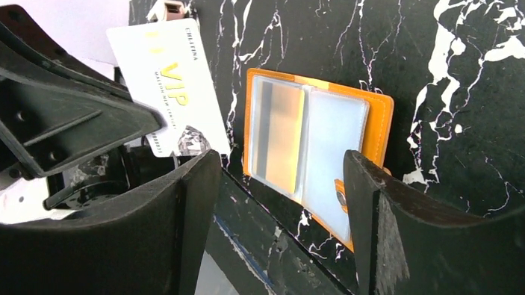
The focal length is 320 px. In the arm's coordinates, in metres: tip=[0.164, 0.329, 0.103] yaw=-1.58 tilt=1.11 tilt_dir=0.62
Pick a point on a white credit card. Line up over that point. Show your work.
White credit card: pixel (157, 48)
Going straight down, the gripper lands at: (371, 143)
Error right in the image ≈ -0.067 m
Error up in the image ≈ 0.055 m
Image right, in the arm's axes = (cos(yaw), sin(yaw)) = (cos(-1.58), sin(-1.58)) = (-0.009, -1.000)
Image up, in the arm's axes = (-sin(yaw), cos(yaw)) = (1.000, -0.009)
Move = error right * image right + error up * image up = -0.067 * (-0.009, -1.000) + 0.055 * (1.000, -0.009) = (0.056, 0.067) m
Goal = tip + move = (0.164, 0.329) + (0.056, 0.067) = (0.220, 0.396) m
Distance to move = sqrt(0.056^2 + 0.067^2) = 0.087 m
Lined up to begin with (within 0.02 m)? 0.087 >= 0.02, so no
